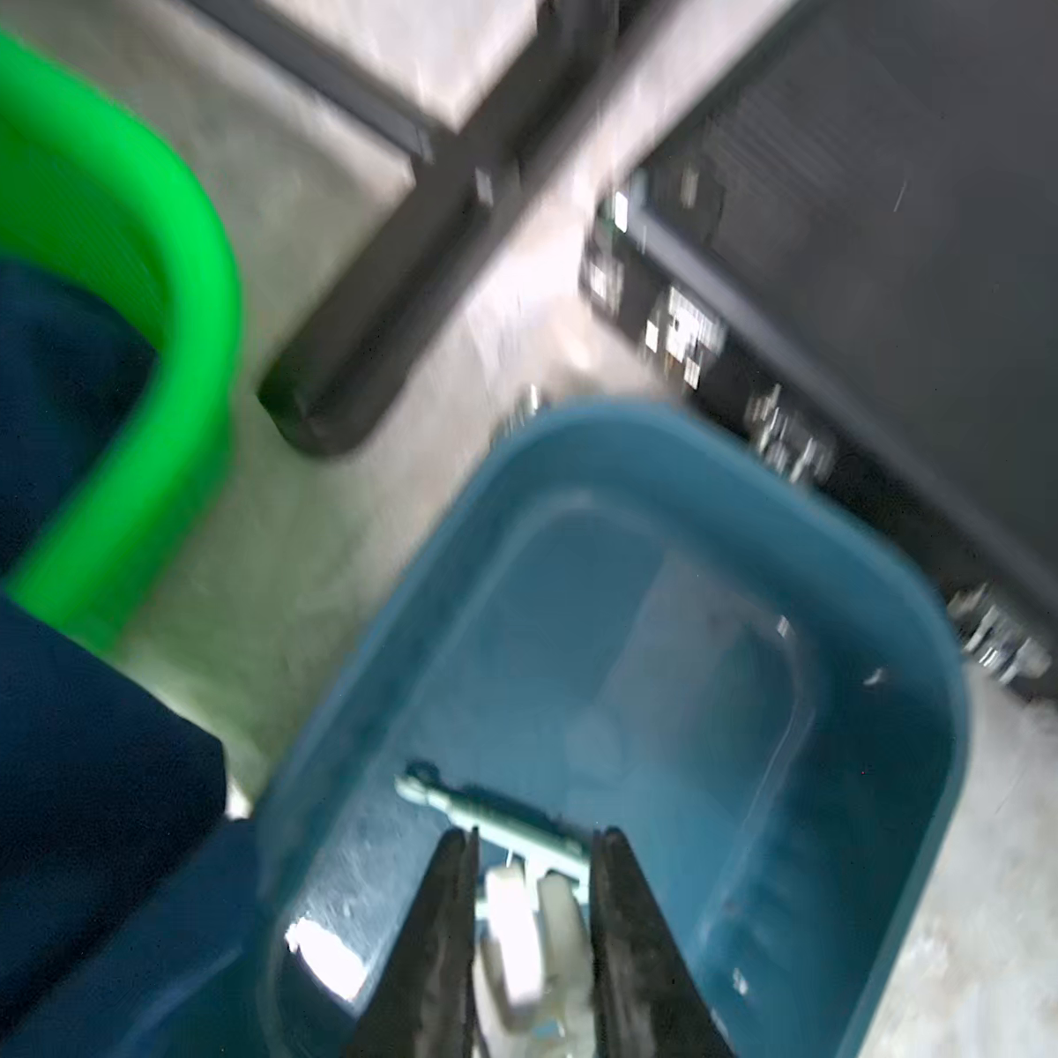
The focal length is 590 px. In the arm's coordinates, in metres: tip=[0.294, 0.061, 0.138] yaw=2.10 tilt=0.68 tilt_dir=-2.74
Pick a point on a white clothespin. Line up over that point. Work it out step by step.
White clothespin: at (518, 924)
Spot straight below the gripper: (528, 862)
Error right in the image ≈ -0.003 m
Error up in the image ≈ -0.002 m
Image right, in the arm's axes = (cos(yaw), sin(yaw)) = (cos(2.10), sin(2.10)) = (-0.505, 0.863)
Image up, in the arm's axes = (-sin(yaw), cos(yaw)) = (-0.863, -0.505)
Move = error right × image right + error up × image up = -0.003 × (-0.505, 0.863) + (-0.002) × (-0.863, -0.505) = (0.003, -0.002) m
Target = tip + move = (0.294, 0.061) + (0.003, -0.002) = (0.297, 0.059) m
Length of the move = √(0.003² + (-0.002)²) = 0.004 m
Lined up before moving (within 0.02 m)? 0.004 < 0.02, so yes
